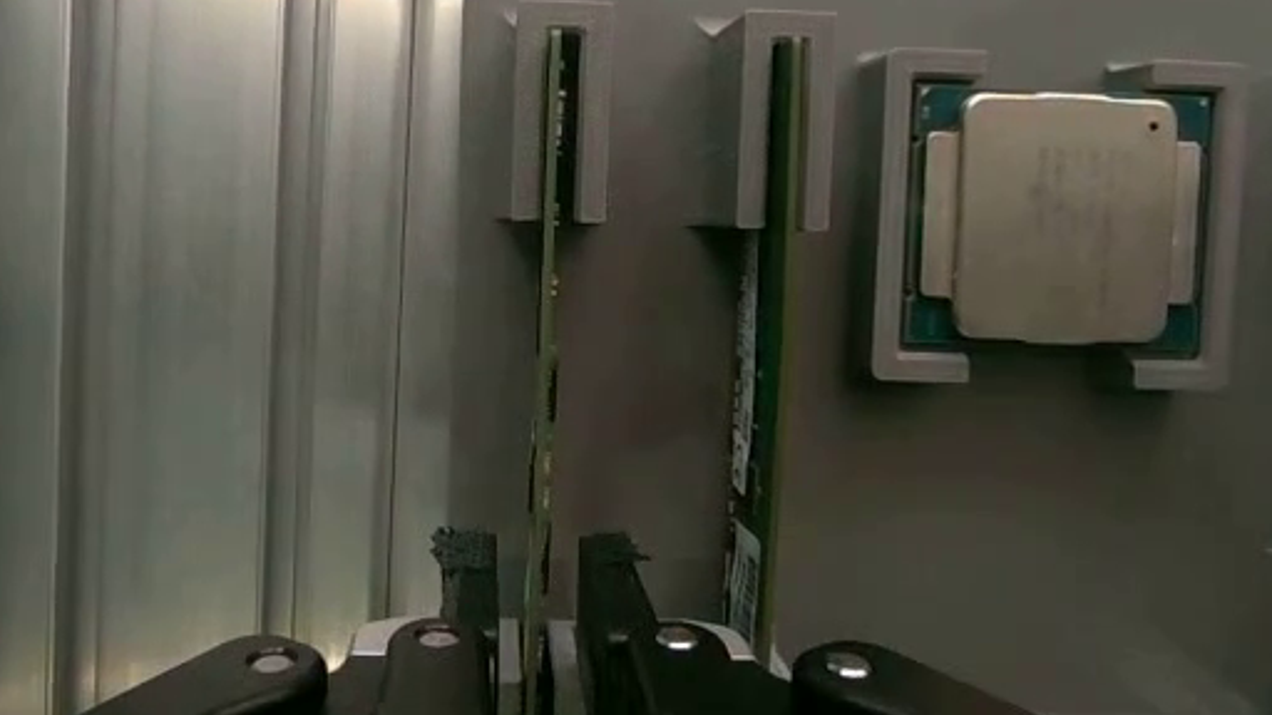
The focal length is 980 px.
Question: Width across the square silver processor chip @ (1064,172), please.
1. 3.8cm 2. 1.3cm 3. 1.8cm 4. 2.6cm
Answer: 1

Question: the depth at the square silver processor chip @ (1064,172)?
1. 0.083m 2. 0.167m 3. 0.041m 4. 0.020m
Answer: 2

